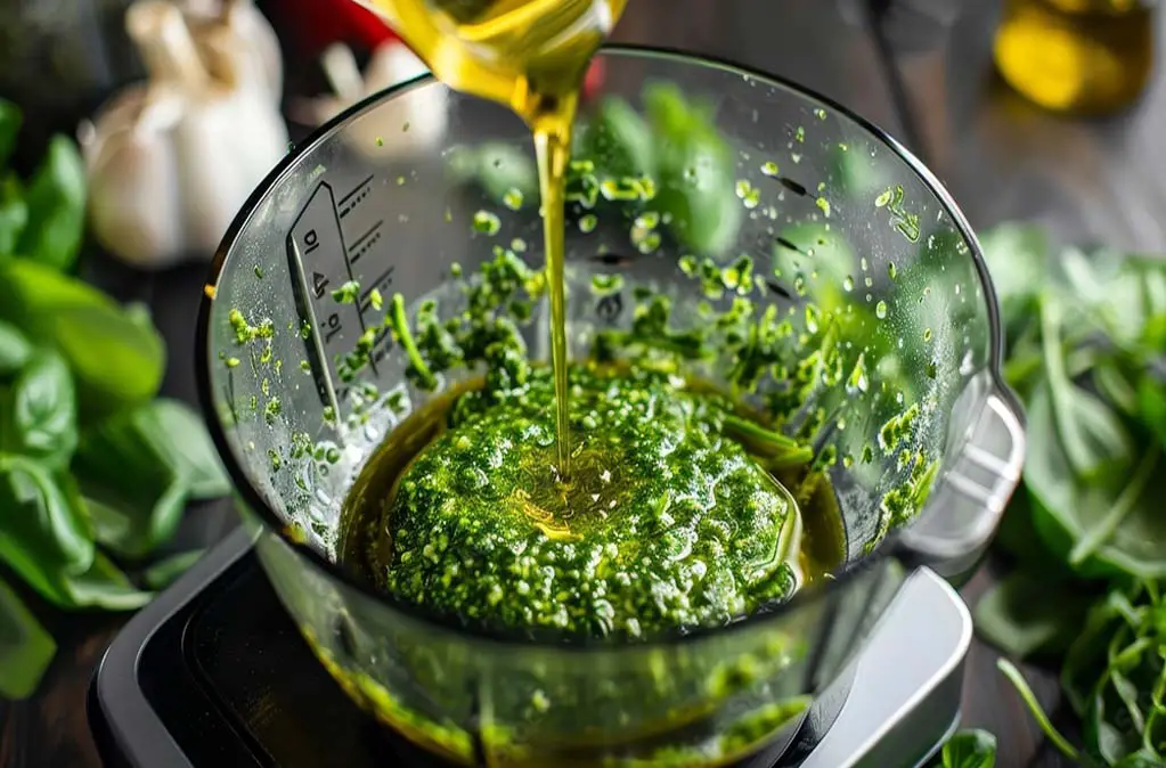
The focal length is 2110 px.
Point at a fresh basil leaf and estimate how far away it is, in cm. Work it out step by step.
Position in the image: (1079, 408)
Edge pixels: (1043, 299), (1103, 468)
Size in the image = sqrt((1103 - 1043)^2 + (468 - 299)^2) = 179 px
Physical size ≈ 4.6 cm
Depth = focal length * physical size / size in the image = 2110 * 4.6 / 179 = 54.2 cm
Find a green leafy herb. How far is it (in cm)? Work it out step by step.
Position in the image: (146, 474)
Edge pixels: (99, 541), (189, 410)
Size in the image = sqrt((189 - 99)^2 + (541 - 410)^2) = 159 px
Physical size ≈ 4.0 cm
Depth = focal length * physical size / size in the image = 2110 * 4.0 / 159 = 53.1 cm
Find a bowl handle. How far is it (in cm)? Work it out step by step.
Position in the image: (969, 492)
Edge pixels: (931, 569), (1013, 397)
Size in the image = sqrt((1013 - 931)^2 + (569 - 397)^2) = 191 px
Physical size ≈ 3.6 cm
Depth = focal length * physical size / size in the image = 2110 * 3.6 / 191 = 39.8 cm
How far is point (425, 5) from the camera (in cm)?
39.7
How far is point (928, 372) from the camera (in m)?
0.43
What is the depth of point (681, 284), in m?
0.50
